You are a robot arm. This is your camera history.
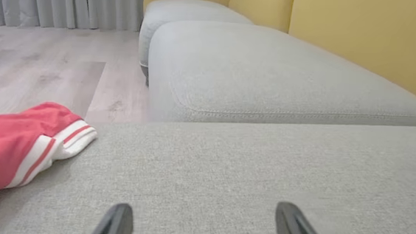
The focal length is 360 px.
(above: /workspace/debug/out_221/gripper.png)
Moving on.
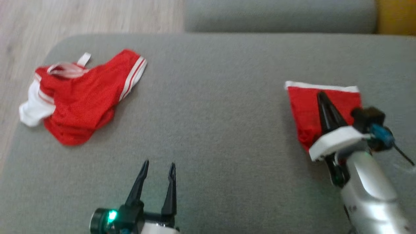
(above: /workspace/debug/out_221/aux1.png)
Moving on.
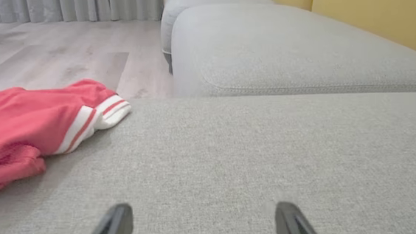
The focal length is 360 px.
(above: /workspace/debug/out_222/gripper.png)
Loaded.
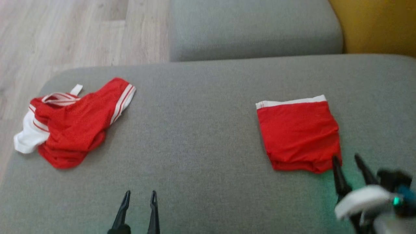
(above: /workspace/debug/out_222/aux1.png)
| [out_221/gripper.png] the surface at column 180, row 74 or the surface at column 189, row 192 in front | the surface at column 189, row 192 |
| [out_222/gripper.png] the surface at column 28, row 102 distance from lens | 12.4 in |
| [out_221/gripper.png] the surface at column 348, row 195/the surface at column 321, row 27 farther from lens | the surface at column 321, row 27 |
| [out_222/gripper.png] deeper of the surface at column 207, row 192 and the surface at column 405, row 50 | the surface at column 405, row 50 |
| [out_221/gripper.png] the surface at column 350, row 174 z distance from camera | 12.9 in |
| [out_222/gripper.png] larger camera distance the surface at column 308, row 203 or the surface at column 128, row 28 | the surface at column 128, row 28 |
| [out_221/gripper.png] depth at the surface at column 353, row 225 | 10.1 in |
